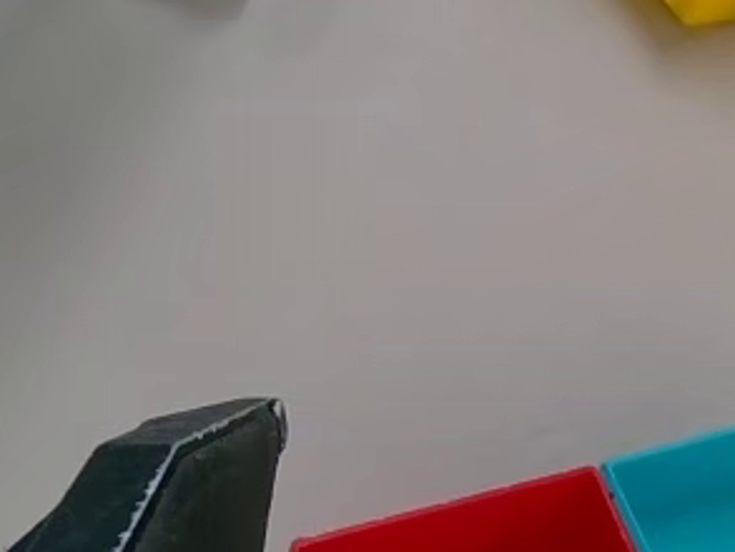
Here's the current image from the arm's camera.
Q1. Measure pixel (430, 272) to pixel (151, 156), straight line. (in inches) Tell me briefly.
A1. Between pixel (430, 272) and pixel (151, 156), the distance is 3.4 inches.

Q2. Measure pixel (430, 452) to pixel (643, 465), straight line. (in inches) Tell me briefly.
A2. Between pixel (430, 452) and pixel (643, 465), the distance is 2.0 inches.

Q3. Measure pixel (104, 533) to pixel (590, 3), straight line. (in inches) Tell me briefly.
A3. Between pixel (104, 533) and pixel (590, 3), the distance is 13.3 inches.

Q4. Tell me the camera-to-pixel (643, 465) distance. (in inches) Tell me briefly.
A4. Measured from the camera, pixel (643, 465) is 8.5 inches away.

